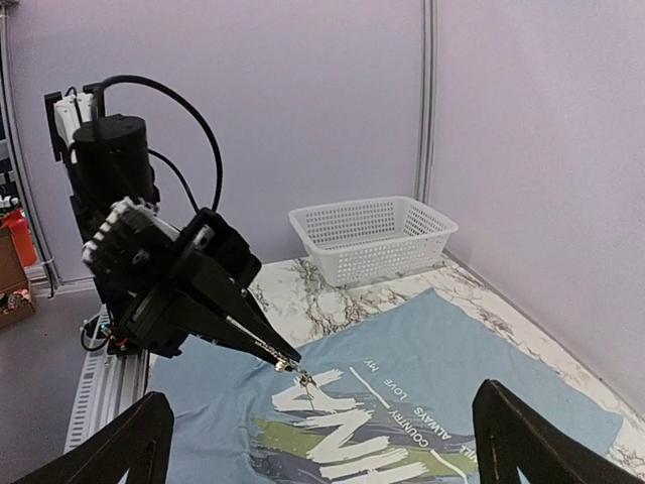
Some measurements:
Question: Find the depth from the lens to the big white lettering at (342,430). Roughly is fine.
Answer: 417 mm

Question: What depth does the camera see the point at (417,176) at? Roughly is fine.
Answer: 957 mm

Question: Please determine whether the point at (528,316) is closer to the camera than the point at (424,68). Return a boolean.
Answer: True

